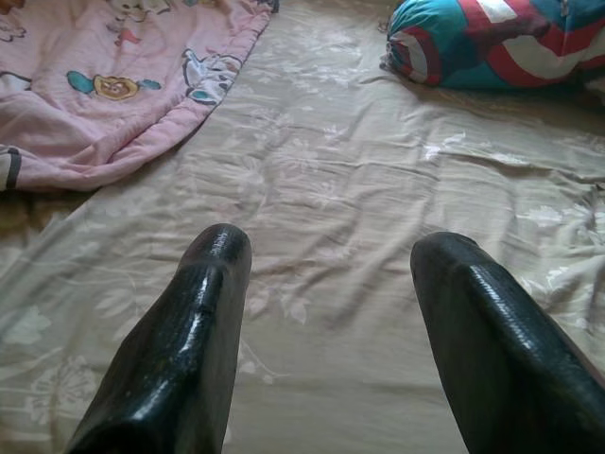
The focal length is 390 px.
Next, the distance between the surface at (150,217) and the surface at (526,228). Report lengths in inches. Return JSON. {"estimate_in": 22.0}
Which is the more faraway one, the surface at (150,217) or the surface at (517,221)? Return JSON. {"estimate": "surface at (517,221)"}
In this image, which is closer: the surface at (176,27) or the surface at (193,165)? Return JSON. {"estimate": "surface at (193,165)"}
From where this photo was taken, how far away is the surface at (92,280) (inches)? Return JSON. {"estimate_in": 16.4}
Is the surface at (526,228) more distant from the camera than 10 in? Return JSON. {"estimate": true}
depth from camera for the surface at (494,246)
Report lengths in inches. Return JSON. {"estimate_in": 21.6}
